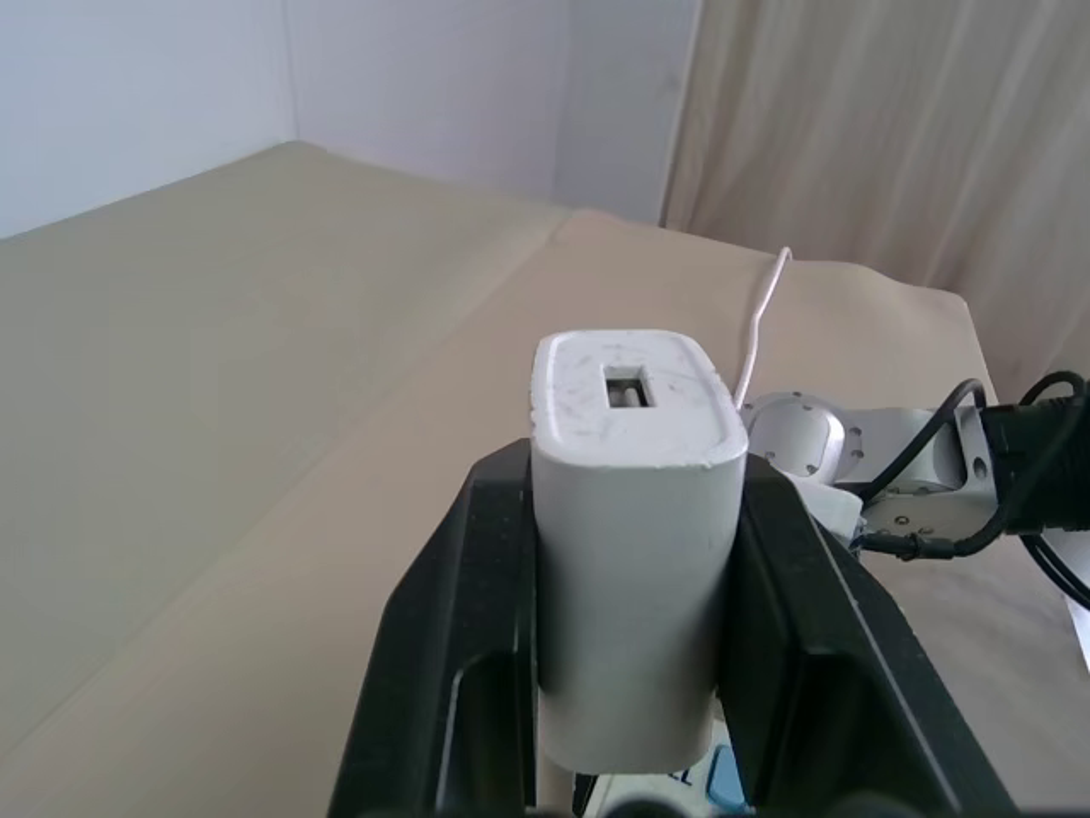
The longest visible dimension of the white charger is 55 mm.
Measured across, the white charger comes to 20 mm.
